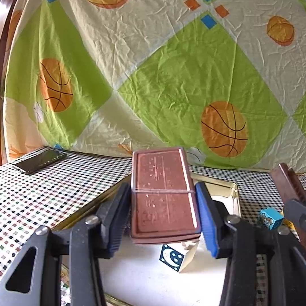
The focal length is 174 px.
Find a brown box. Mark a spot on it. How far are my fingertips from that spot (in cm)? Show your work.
Where the fingertips would meet: pixel (162, 187), depth ≈ 13.1 cm
Brown box: pixel (163, 190), depth ≈ 11.2 cm
Ahead = object depth - fingertip depth = 11.2 - 13.1 = -1.9 cm
Right of the fingertips ≈ 0.1 cm
Down from the fingertips ≈ -0.3 cm
Total distance = sqrt(ahead^2 + right^2 + down^2) = sqrt((-1.9)^2 + 0.1^2 + (-0.3)^2) = 1.9 cm
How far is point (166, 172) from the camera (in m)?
0.123
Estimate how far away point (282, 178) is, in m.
0.125
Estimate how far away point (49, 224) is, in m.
0.200
